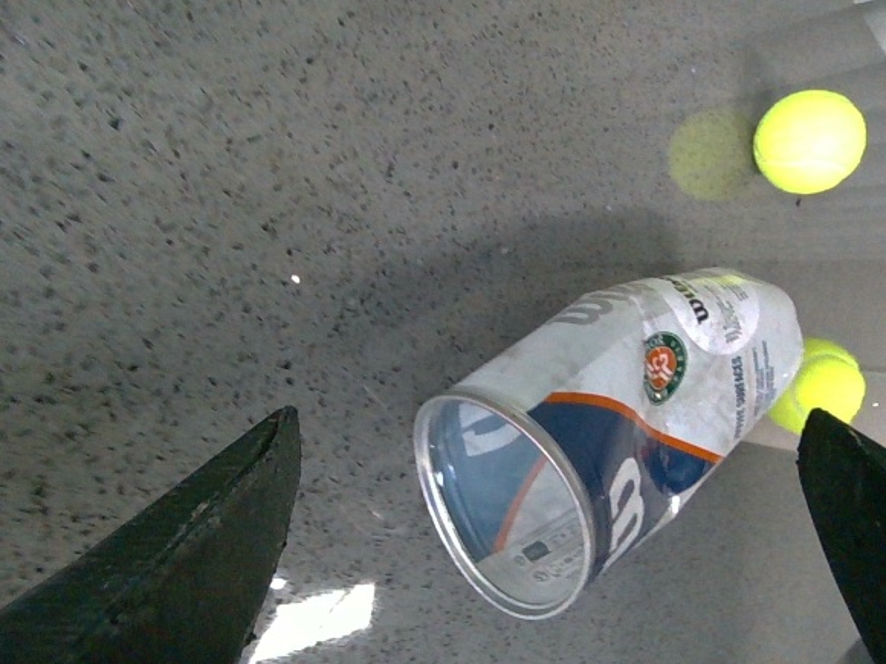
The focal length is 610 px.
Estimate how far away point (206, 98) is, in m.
0.162
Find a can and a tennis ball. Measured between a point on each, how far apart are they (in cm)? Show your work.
Can: at (558, 457), depth ≈ 16.5 cm
Tennis ball: at (810, 138), depth ≈ 38.1 cm
Gap in the image plane ≈ 23.5 cm
Depth gap = 38.1 - 16.5 = 21.6 cm
Distance = √(gap in the image plane² + depth gap²) = √(23.5² + 21.6²) = 31.9 cm
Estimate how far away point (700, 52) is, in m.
0.378
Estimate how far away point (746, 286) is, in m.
0.268
